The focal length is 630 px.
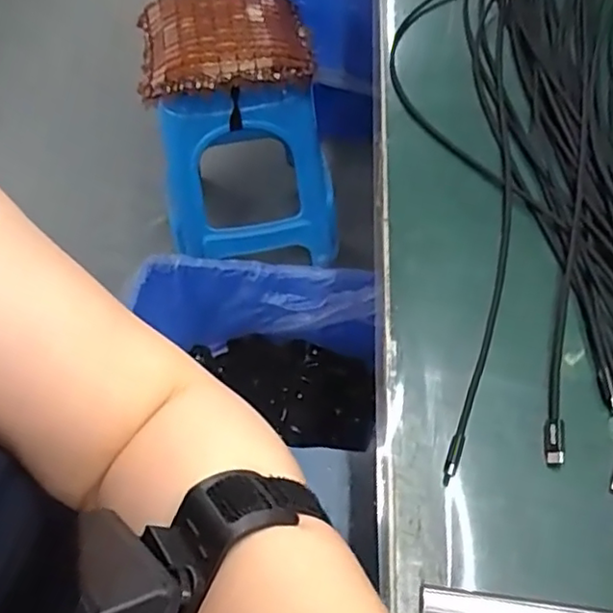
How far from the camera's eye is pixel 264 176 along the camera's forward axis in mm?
1524

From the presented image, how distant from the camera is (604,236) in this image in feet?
1.42

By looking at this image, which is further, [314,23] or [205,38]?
[314,23]

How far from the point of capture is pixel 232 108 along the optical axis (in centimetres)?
104.8

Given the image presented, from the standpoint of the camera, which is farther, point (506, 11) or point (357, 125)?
point (357, 125)

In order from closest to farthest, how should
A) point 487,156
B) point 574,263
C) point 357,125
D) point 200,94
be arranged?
point 574,263, point 487,156, point 200,94, point 357,125

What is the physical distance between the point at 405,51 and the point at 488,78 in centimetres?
8.0

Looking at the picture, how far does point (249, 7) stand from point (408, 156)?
707 millimetres

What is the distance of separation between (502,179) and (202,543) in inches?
14.16

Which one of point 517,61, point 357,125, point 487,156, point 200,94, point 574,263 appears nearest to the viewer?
point 574,263

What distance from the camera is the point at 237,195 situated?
1535mm

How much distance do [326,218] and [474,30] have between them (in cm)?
79.5

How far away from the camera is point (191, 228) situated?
1.29m

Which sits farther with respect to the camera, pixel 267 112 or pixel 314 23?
pixel 314 23

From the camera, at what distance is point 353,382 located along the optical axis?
4.073 ft

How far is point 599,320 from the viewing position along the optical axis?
0.41 m

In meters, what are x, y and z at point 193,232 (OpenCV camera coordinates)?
(-0.234, -0.154, 1.293)

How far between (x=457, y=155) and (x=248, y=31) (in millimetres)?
659

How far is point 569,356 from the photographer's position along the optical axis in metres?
0.39

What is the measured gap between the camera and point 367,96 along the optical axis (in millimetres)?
1277

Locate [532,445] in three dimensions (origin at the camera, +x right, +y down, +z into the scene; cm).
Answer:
(12.8, 7.8, 35.5)

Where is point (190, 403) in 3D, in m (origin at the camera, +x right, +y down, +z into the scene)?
(-0.055, 0.046, 0.293)

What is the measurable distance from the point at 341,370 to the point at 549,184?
807 millimetres
